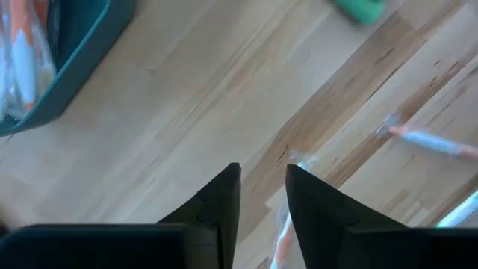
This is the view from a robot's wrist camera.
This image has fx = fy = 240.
Looking at the image, is the orange-tipped brush @ <429, 142> situated on the gripper's left or right? Answer in JSON. -> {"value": "right"}
Please estimate how far the orange-tipped brush @ <429, 142> lies ahead of the gripper tips along its pointing axis. [cm] Answer in JSON. -> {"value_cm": 12.7}
